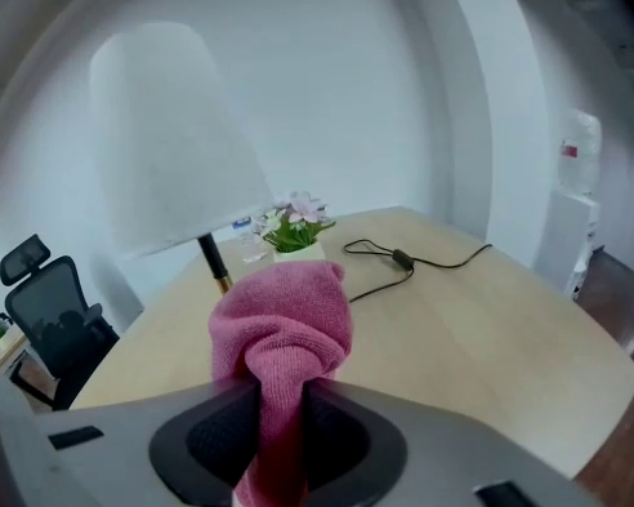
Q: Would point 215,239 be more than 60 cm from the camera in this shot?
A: yes
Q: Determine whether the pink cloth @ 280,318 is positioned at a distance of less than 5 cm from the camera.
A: no
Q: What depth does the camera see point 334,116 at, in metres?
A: 0.78 m
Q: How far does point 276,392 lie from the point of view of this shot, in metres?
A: 0.07 m
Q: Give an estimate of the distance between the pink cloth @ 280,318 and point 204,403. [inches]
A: 2 in
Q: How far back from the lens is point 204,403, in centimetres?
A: 5 cm
